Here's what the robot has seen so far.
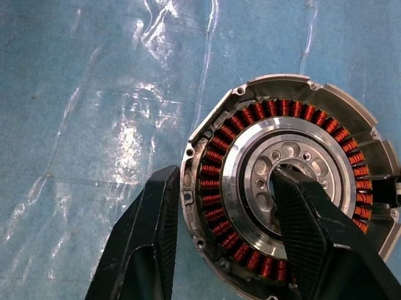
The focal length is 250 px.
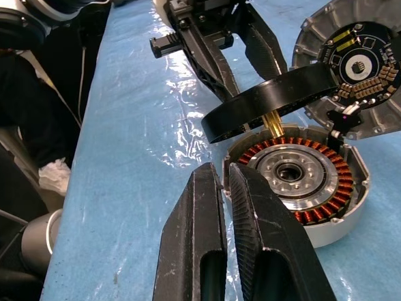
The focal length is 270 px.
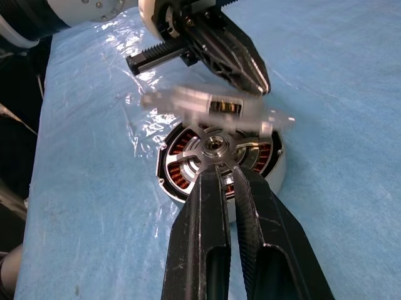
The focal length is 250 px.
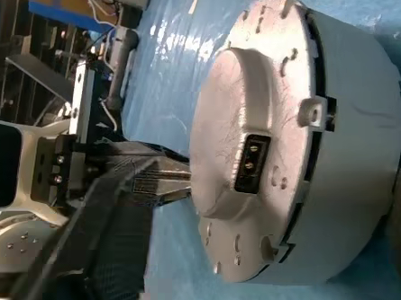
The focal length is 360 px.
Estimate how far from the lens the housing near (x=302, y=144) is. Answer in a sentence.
It's roughly 0.078 metres from the lens.
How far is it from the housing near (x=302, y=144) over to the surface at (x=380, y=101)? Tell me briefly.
Looks like 0.024 metres.
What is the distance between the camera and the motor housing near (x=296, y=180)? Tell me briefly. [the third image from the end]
0.172 metres.
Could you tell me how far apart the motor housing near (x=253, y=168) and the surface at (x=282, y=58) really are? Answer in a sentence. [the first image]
I get 0.087 metres.
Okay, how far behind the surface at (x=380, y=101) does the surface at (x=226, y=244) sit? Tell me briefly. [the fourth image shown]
0.033 metres behind.
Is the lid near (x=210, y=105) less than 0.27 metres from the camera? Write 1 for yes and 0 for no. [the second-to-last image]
1
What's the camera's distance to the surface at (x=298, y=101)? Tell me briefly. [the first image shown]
0.111 metres from the camera.
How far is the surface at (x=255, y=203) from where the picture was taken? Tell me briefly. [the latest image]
Close to 0.097 metres.
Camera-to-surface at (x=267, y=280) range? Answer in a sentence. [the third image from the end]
The camera is 0.064 metres from the surface at (x=267, y=280).
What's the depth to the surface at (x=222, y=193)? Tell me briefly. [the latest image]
Estimated at 0.097 metres.
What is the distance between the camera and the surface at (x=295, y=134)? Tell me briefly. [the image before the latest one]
Roughly 0.206 metres.
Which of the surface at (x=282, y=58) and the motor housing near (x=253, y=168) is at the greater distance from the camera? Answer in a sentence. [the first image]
The surface at (x=282, y=58) is farther.
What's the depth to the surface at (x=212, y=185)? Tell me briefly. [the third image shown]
Around 0.083 metres.
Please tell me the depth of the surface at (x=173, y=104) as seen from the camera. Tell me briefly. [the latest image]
0.362 metres or so.
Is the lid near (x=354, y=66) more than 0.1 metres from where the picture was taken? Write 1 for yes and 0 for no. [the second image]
1
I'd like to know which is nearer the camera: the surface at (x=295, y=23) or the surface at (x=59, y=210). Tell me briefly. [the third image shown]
Going with the surface at (x=59, y=210).
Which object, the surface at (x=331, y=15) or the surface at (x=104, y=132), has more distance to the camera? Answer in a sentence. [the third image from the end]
The surface at (x=104, y=132) is the more distant one.
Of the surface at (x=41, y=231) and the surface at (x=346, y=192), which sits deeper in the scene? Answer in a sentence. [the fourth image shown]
The surface at (x=41, y=231) is deeper.
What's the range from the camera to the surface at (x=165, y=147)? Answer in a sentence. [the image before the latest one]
Its depth is about 0.177 metres.
